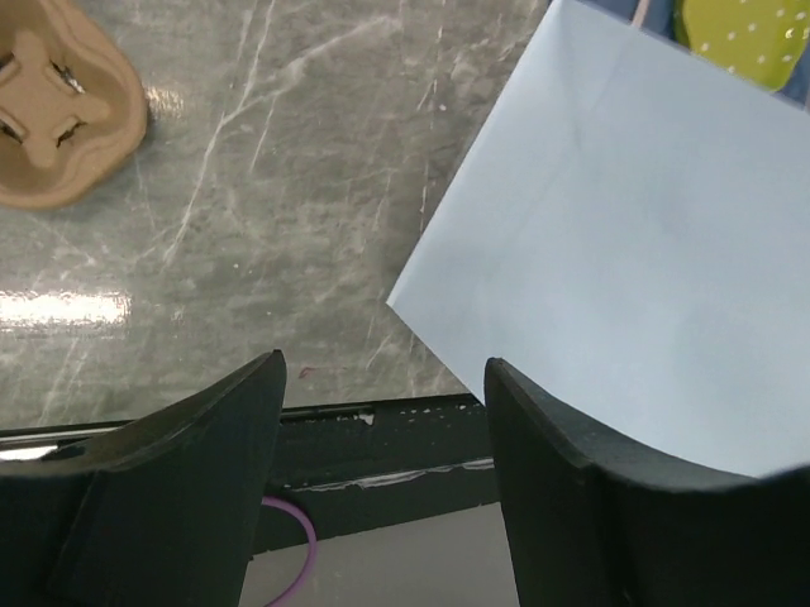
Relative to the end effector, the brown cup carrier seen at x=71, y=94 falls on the left.
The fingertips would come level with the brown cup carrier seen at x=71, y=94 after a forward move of 7.7 in.
